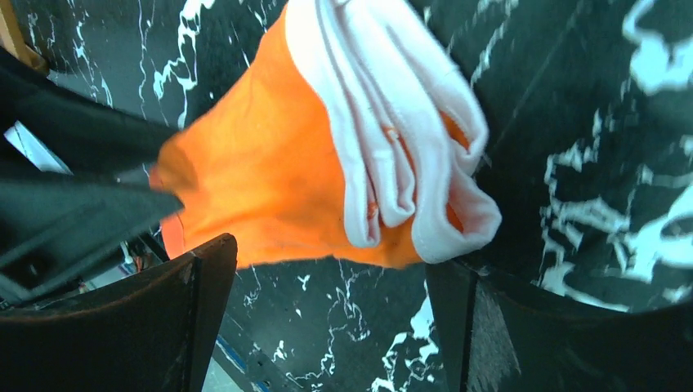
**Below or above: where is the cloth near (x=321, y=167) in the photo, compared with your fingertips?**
above

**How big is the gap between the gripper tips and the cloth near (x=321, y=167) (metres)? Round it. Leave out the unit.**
0.03

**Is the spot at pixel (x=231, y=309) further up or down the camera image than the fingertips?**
down

